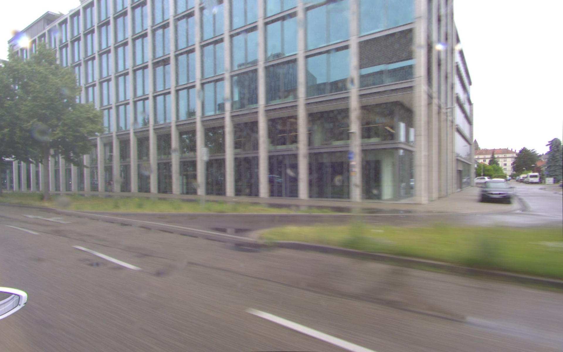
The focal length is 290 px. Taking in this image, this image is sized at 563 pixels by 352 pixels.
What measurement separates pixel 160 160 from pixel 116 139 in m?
7.01

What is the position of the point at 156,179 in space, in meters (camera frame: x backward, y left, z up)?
(-32.06, 13.94, 0.24)

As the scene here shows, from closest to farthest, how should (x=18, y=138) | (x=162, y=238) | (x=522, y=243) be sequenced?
(x=522, y=243) → (x=162, y=238) → (x=18, y=138)

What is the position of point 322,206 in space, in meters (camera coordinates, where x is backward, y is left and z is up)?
(-17.60, -2.49, -1.47)

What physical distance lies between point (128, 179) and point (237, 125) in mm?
21717

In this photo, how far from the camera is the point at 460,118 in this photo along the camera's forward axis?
36.7m

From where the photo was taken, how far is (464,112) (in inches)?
1644

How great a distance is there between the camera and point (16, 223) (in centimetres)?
1048

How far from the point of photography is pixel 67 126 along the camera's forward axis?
19845mm

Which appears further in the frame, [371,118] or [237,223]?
[371,118]

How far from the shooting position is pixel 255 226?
10003mm

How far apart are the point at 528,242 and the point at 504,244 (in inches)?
39.5

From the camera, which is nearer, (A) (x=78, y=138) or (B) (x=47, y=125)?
(B) (x=47, y=125)

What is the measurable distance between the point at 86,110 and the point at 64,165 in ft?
99.5

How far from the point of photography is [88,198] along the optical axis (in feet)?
72.7

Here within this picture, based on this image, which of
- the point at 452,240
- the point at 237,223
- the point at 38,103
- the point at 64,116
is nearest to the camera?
the point at 452,240

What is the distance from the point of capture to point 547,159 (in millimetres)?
67547

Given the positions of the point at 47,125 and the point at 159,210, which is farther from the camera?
the point at 47,125

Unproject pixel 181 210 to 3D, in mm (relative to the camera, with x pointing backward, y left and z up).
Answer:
(-13885, 4820, -1362)

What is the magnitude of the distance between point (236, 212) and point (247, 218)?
5.79ft

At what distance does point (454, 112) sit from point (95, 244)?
109ft

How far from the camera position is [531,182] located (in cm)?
6745

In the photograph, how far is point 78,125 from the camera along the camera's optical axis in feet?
65.3
